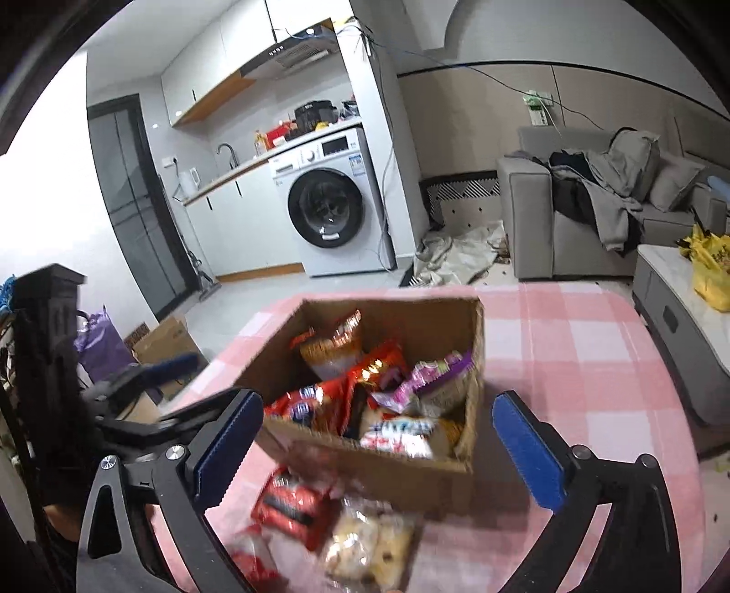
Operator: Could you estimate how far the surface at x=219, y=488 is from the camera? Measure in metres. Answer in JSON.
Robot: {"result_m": 0.06}
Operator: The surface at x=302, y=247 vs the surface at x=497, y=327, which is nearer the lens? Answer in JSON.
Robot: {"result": "surface at x=497, y=327"}
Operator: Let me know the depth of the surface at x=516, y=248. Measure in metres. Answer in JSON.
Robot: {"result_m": 1.26}
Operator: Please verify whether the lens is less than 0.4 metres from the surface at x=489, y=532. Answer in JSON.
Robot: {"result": true}
